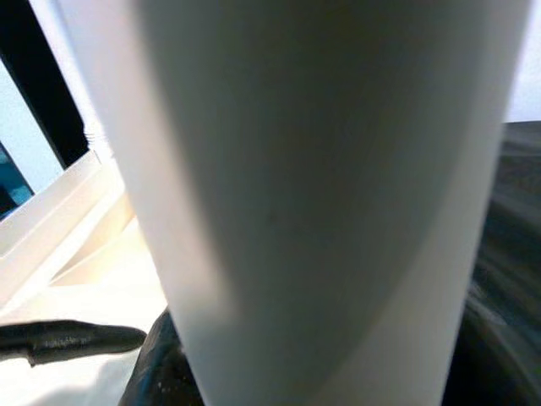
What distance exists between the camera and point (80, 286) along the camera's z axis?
0.29m

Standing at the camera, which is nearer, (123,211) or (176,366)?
(176,366)

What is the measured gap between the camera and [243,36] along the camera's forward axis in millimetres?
37

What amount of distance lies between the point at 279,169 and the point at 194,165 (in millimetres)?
11

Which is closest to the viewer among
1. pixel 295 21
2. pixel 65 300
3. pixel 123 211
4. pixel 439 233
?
pixel 295 21

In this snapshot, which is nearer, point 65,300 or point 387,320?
point 387,320

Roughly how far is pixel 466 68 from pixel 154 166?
45mm

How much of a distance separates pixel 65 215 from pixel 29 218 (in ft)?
0.11

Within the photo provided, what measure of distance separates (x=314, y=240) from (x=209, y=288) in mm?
19

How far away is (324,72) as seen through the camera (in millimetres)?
38

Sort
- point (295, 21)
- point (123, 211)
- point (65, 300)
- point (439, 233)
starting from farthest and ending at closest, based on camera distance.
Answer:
1. point (123, 211)
2. point (65, 300)
3. point (439, 233)
4. point (295, 21)

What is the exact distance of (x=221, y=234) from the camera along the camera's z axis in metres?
0.05

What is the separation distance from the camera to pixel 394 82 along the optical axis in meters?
0.04

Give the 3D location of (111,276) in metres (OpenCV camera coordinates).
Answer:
(-0.141, 0.068, 0.302)

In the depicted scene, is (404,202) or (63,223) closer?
(404,202)

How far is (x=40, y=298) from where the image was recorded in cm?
27.7

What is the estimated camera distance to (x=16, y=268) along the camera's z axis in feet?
0.99

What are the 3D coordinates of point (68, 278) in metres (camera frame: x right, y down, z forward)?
(-0.176, 0.070, 0.297)

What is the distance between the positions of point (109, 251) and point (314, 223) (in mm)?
332

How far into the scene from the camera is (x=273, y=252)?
47 mm

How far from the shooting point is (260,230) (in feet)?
0.15

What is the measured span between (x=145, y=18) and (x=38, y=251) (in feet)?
1.18

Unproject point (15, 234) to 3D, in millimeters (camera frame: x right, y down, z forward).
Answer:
(-255, 36, 341)
